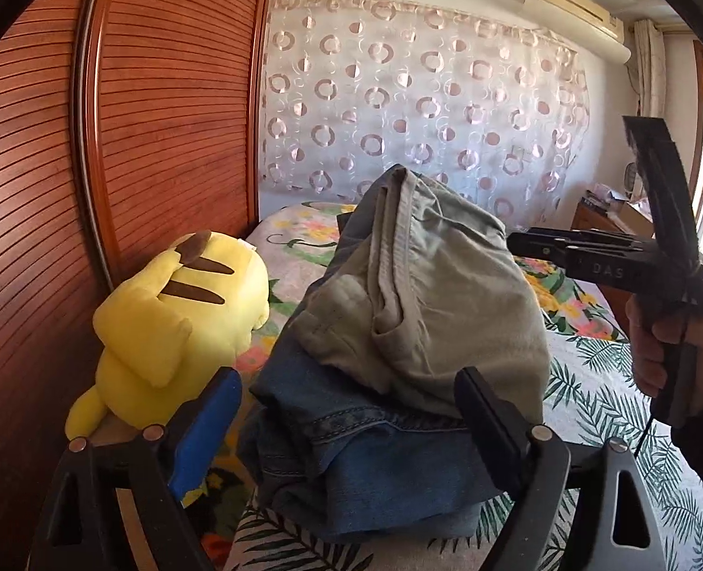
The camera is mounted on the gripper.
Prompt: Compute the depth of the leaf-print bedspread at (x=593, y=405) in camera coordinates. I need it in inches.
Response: The leaf-print bedspread at (x=593, y=405) sits about 8.5 in away.

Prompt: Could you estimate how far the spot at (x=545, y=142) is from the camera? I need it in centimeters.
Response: 145.2 cm or so.

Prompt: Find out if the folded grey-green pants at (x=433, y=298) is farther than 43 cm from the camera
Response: No.

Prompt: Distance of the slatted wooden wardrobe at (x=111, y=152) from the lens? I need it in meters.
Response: Roughly 0.355 m.

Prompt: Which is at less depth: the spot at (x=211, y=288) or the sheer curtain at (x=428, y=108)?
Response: The closer one is the spot at (x=211, y=288).

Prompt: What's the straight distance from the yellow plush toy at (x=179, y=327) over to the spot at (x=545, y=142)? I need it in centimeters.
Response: Looks like 206.0 cm.

